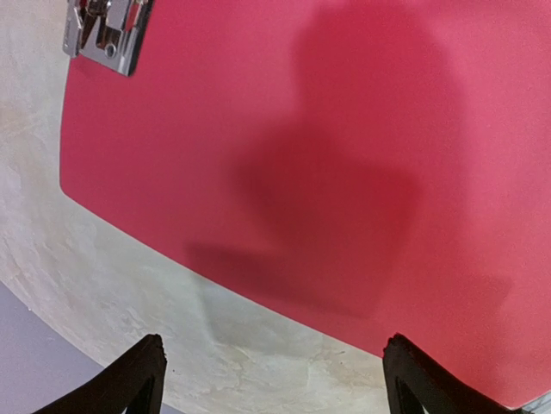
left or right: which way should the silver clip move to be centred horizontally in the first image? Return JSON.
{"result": "right"}
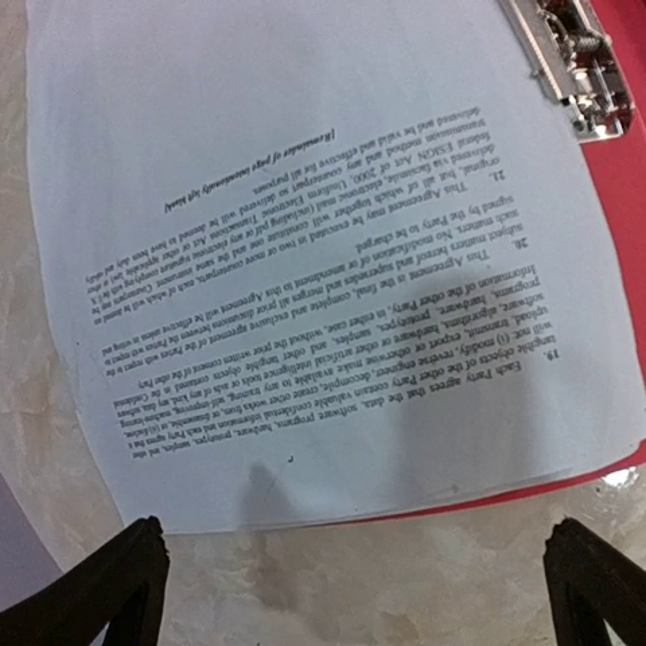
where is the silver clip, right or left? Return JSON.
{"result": "right"}
